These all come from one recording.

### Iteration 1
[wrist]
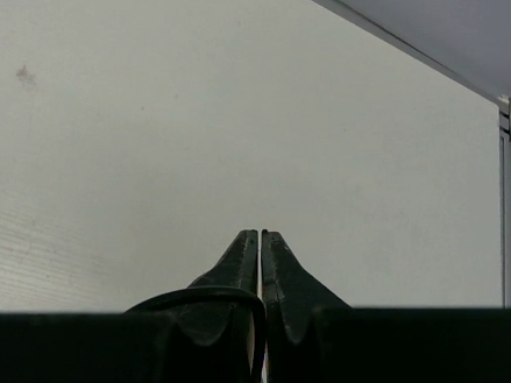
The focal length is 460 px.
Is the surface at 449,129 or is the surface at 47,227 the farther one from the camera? The surface at 449,129 is more distant.
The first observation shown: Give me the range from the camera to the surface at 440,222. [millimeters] Its depth is about 593 mm.
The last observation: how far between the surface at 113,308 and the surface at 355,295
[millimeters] It's about 257 mm.

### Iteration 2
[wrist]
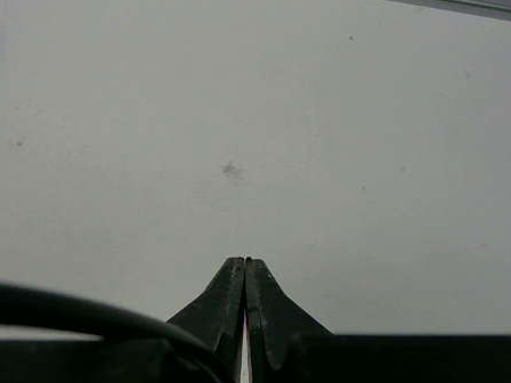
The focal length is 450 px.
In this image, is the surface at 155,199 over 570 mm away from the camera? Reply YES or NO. NO
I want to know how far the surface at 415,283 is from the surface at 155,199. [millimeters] Roughly 208 mm in a straight line.
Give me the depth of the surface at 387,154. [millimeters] Somewhere near 382 mm.

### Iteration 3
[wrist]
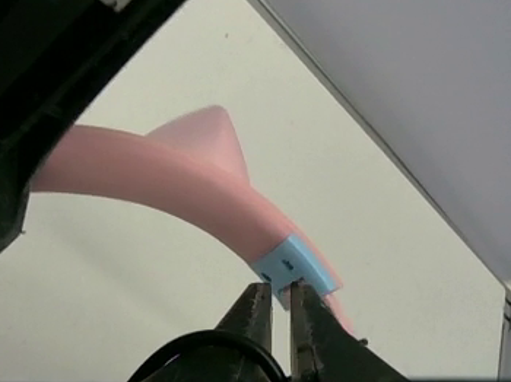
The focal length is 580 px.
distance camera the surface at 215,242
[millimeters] About 512 mm.
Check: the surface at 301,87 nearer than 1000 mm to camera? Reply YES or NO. YES
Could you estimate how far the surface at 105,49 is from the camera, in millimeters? It's roughly 94 mm from the lens.
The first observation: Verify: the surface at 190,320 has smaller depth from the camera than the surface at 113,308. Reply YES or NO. YES
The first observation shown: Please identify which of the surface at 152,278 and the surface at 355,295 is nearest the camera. The closer one is the surface at 152,278.
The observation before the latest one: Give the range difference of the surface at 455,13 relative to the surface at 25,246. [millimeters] 137 mm, approximately.
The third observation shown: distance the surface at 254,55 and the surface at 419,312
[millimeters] Looks like 357 mm.
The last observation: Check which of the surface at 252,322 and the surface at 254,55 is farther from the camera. That's the surface at 254,55.
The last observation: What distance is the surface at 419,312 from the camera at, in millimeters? 680 mm or so.
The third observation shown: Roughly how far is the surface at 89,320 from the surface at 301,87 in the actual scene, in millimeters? It's about 376 mm.
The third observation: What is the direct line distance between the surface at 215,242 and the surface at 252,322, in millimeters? 404 mm
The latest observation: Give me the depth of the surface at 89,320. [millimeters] 413 mm, roughly.
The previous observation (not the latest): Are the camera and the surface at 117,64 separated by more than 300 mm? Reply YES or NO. YES
